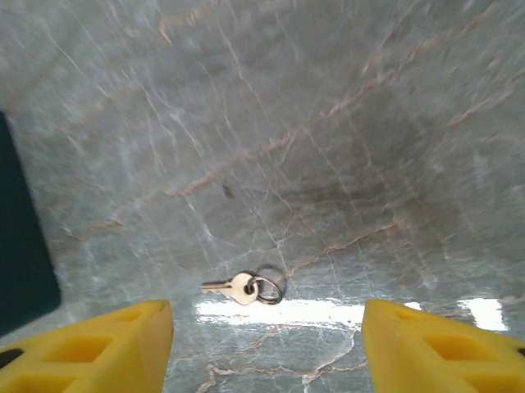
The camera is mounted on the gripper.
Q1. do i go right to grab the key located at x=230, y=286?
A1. Nope.

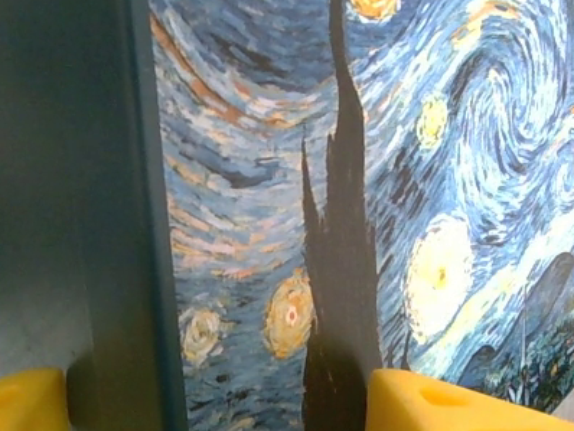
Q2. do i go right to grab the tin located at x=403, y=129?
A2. Yep.

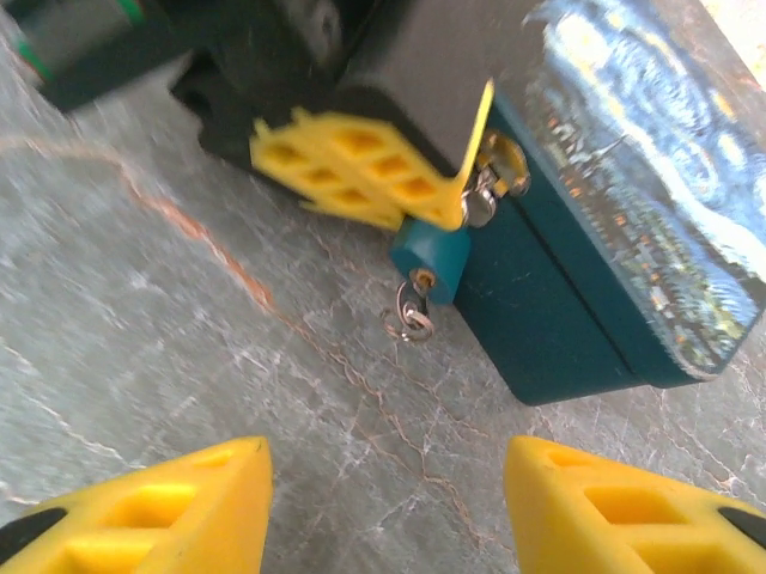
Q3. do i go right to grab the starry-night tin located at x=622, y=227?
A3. Yep.

